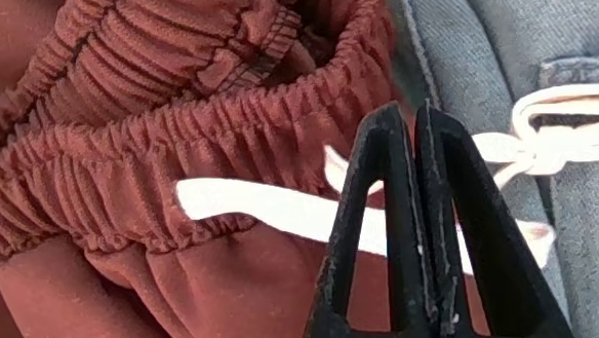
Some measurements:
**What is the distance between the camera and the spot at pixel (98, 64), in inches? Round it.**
Approx. 6 in

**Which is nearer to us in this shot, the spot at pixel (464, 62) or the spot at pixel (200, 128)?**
The spot at pixel (200, 128)

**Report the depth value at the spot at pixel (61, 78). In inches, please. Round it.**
Approx. 6 in

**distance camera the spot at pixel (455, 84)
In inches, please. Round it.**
Approx. 7 in

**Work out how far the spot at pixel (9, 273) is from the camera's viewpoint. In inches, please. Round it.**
Approx. 7 in

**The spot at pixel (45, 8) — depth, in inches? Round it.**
Approx. 7 in

